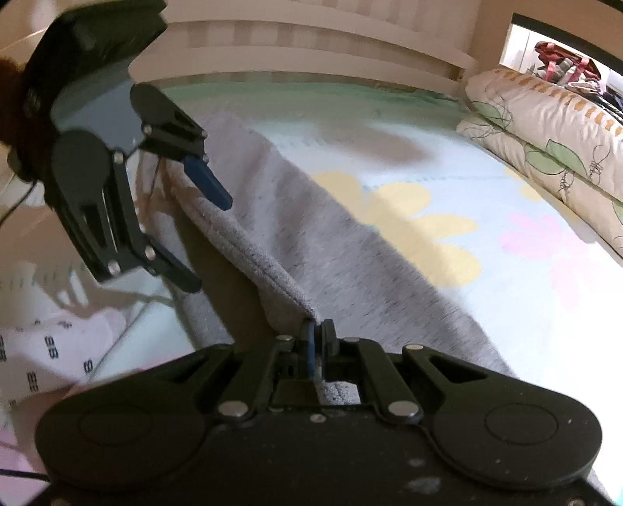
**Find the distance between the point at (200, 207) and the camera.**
9.2 inches

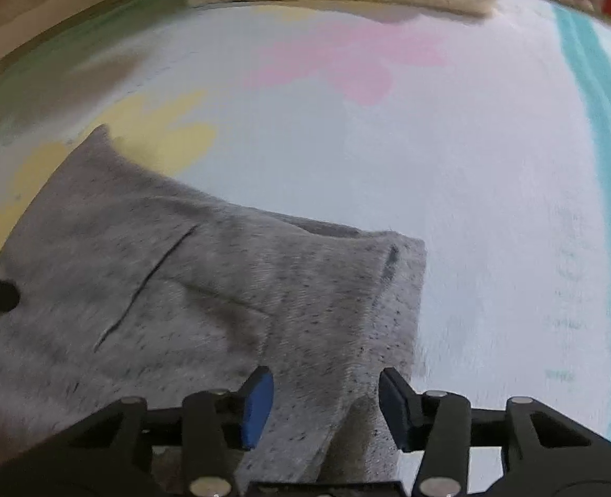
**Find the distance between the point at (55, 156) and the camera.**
15.8 inches

